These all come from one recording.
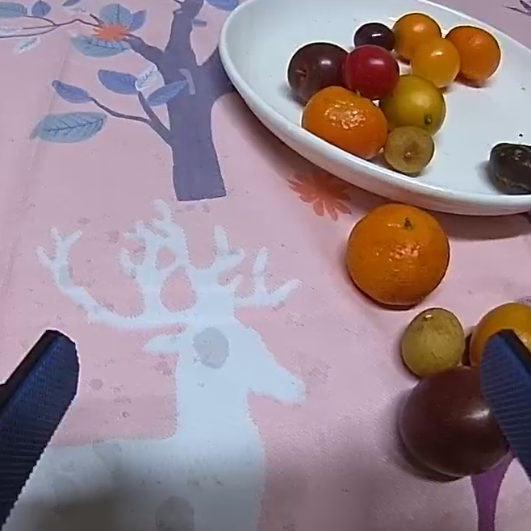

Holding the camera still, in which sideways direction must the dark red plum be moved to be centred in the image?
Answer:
left
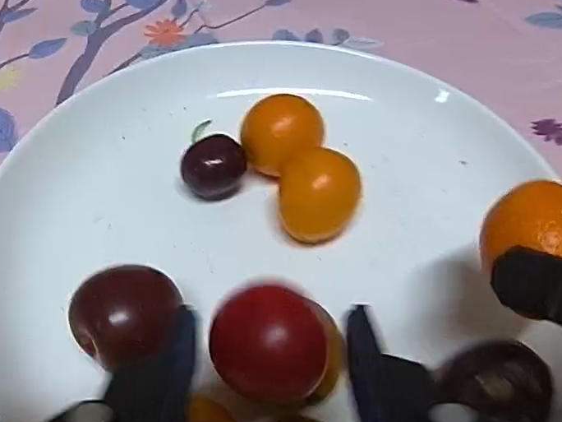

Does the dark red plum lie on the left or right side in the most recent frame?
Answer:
left
